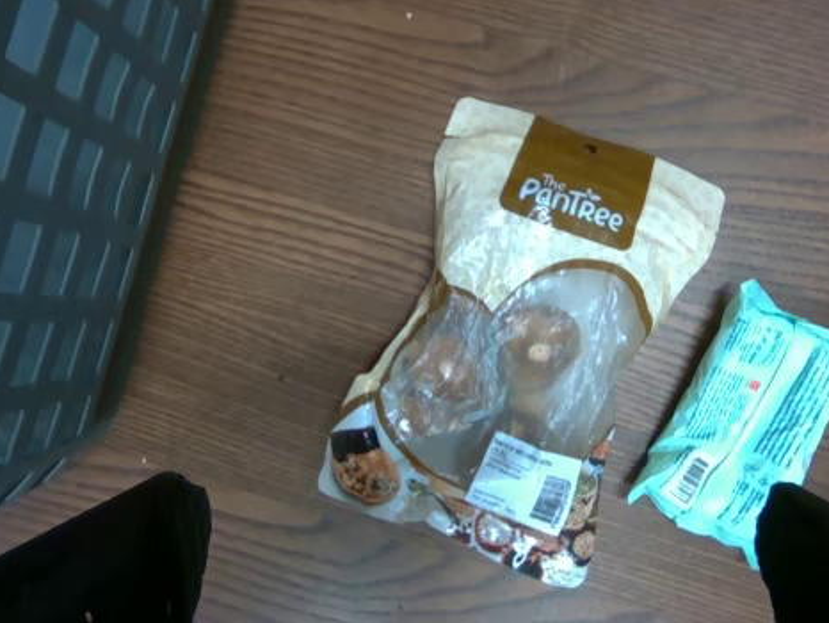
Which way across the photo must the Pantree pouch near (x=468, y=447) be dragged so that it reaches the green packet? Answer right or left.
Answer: right
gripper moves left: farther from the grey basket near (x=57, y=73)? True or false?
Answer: false
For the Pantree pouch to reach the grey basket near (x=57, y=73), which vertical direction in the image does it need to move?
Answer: up
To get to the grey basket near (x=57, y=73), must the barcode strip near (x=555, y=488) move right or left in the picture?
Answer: left
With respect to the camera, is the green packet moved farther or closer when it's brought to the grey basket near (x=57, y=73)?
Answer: closer
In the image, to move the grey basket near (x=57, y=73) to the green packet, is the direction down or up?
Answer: down
